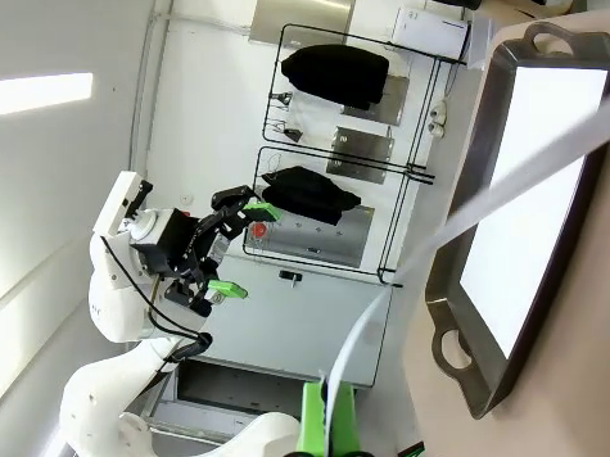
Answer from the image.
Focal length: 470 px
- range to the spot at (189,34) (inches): 154.2
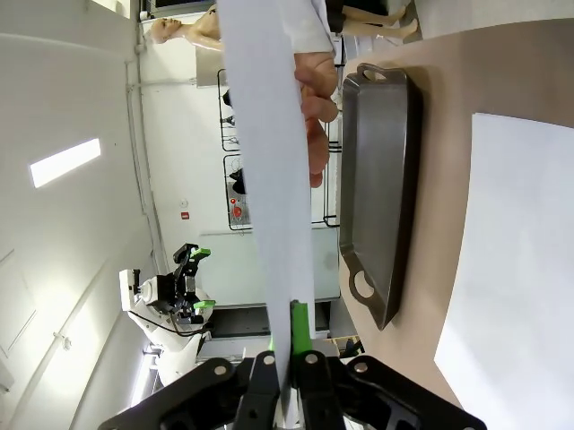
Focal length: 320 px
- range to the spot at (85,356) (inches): 85.4
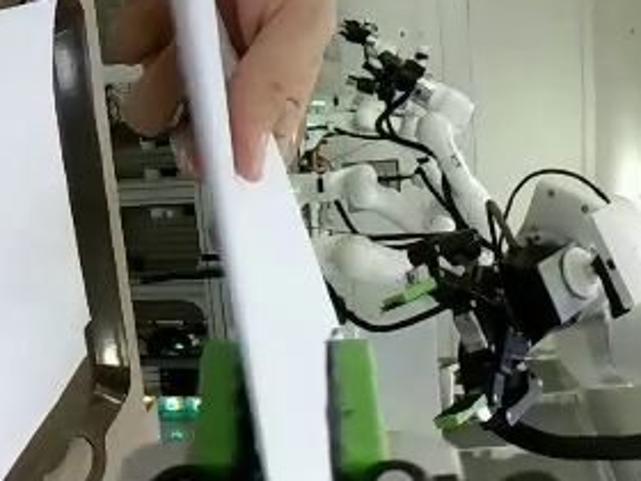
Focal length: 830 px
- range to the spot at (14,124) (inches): 23.0
